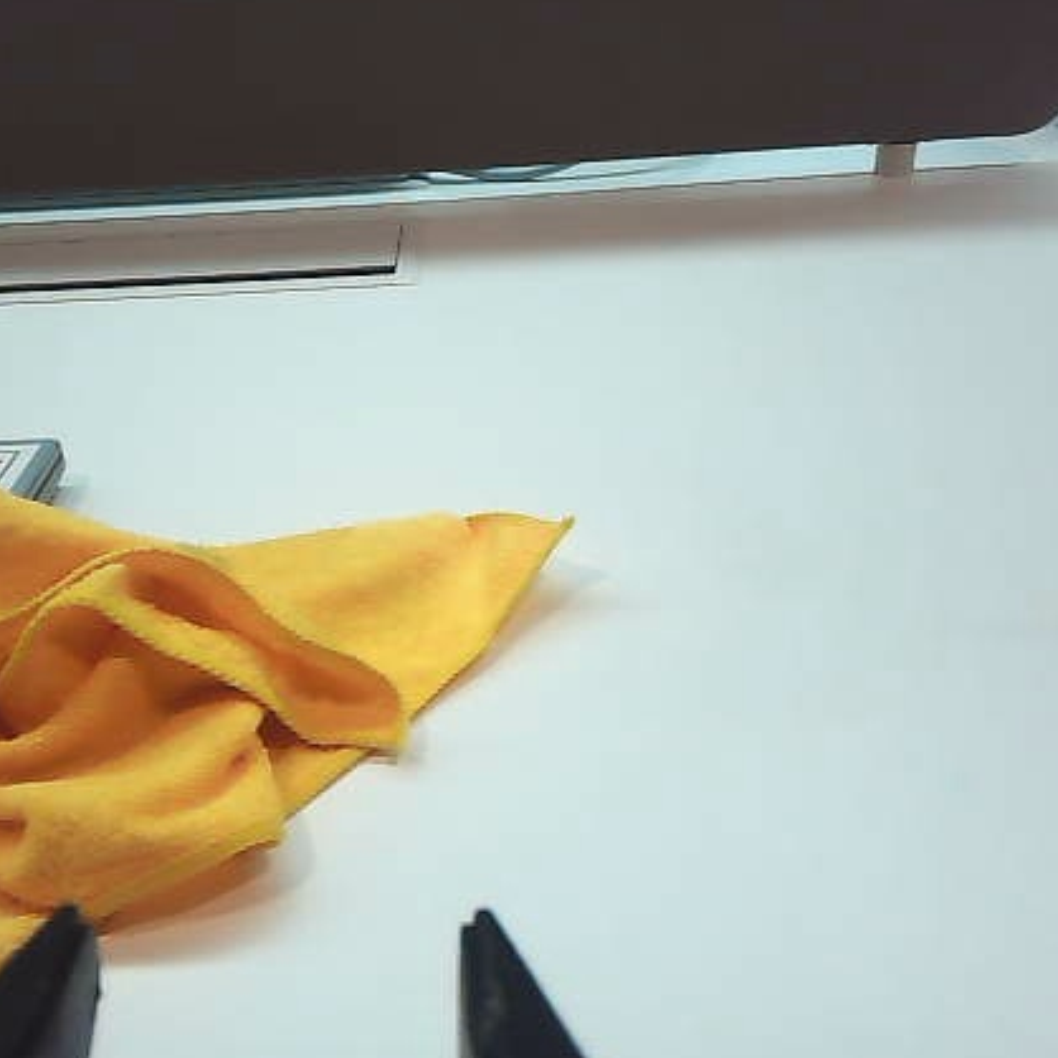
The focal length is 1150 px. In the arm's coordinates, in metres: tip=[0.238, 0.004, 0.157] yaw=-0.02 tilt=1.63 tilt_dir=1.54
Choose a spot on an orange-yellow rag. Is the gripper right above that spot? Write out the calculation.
Orange-yellow rag: pixel (137, 699)
Spot straight below the gripper: below the image
Offset right in the image ≈ -0.069 m
Offset up in the image ≈ 0.177 m
Image right, in the arm's axes = (cos(yaw), sin(yaw)) = (cos(-0.02), sin(-0.02)) = (1.000, -0.020)
Image up, in the arm's axes = (-sin(yaw), cos(yaw)) = (0.020, 1.000)
Move = offset right × image right + offset up × image up = -0.069 × (1.000, -0.020) + 0.177 × (0.020, 1.000) = (-0.065, 0.178) m
New position = tip + move = (0.238, 0.004) + (-0.065, 0.178) = (0.173, 0.182) m
Length of the move = √((-0.065)² + 0.178²) = 0.189 m
Lined up (within 0.02 m)? 0.189 ≥ 0.02, so no
